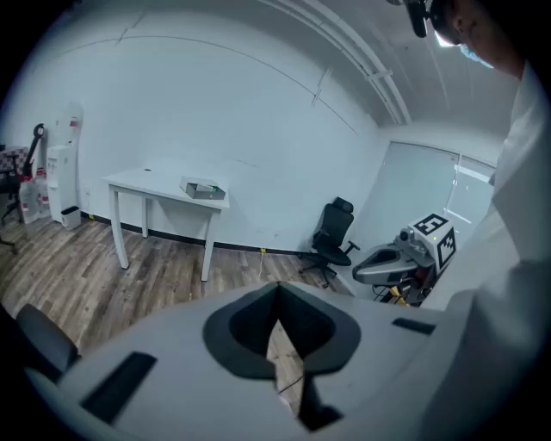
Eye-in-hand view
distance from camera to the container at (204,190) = 0.732 m
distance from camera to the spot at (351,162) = 1.611 m
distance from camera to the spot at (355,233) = 1.767 m
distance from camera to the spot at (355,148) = 1.539 m
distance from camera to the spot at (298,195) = 1.542 m
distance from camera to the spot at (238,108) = 0.928 m
